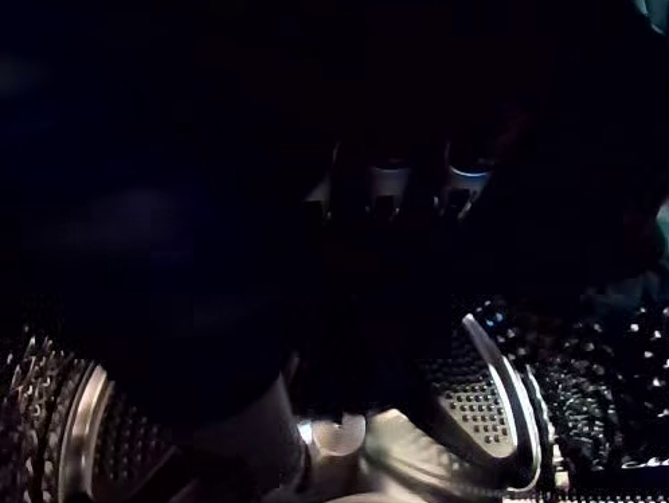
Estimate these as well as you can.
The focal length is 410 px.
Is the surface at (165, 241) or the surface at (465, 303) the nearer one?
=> the surface at (165, 241)
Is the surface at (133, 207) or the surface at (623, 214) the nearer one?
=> the surface at (133, 207)
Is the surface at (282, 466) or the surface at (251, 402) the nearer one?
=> the surface at (251, 402)
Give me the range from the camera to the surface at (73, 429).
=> 15.8 inches
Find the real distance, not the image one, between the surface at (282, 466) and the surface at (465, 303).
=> 5.2 inches
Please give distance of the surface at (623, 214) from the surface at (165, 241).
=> 3.2 inches
